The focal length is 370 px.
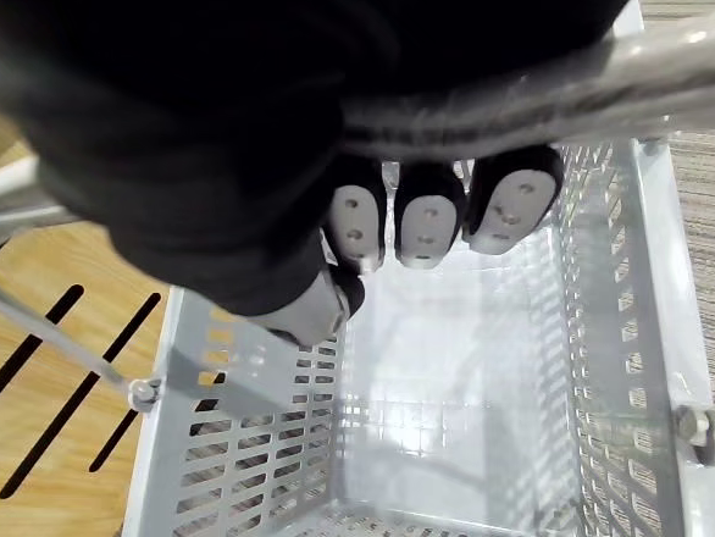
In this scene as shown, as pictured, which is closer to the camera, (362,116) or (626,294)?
(362,116)

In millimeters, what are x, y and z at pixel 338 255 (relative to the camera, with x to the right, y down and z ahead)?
(-5, -4, 106)

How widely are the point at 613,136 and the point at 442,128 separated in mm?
28

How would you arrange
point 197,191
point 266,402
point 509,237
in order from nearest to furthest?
point 197,191
point 509,237
point 266,402

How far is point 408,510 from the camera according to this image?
0.329m

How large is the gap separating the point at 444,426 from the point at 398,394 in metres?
0.052

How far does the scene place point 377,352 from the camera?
386 millimetres

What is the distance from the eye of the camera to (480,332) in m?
0.361

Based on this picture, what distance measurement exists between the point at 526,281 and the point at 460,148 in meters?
0.327

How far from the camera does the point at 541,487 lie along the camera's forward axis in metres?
0.307

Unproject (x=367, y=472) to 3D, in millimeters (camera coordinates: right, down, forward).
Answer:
(10, 199, 353)

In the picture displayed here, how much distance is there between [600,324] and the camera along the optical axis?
8.34 inches

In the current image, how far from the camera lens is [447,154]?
7.0 centimetres

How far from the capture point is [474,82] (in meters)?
0.061

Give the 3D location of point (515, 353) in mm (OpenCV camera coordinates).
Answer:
(149, 80, 345)

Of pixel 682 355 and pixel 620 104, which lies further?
pixel 682 355

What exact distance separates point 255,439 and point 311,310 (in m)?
0.227

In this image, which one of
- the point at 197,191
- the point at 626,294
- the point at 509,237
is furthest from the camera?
the point at 626,294

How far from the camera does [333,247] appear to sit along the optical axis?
0.102m

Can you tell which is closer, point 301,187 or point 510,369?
point 301,187

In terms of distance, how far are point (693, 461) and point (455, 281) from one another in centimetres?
27.1

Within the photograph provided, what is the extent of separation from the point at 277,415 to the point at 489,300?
22.7 cm

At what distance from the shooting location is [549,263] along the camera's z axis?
356 millimetres
